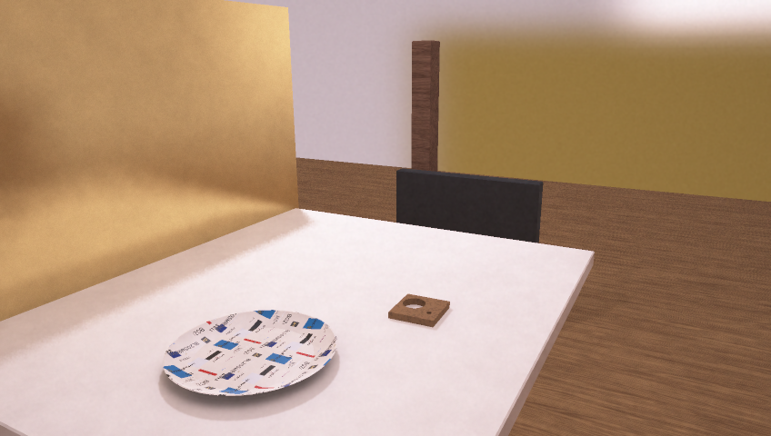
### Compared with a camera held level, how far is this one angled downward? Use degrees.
16

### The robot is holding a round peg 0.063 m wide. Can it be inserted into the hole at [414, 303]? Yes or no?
No.

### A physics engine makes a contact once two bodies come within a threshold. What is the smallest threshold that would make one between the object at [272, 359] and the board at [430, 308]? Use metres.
0.096

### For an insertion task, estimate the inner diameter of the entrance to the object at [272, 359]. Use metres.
0.203

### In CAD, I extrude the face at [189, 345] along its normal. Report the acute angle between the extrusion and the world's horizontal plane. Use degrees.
67

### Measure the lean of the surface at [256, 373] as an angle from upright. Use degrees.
90

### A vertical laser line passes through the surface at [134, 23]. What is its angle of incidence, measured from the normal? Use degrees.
90

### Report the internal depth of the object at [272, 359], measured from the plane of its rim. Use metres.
0.013

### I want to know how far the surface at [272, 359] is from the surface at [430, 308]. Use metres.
0.239

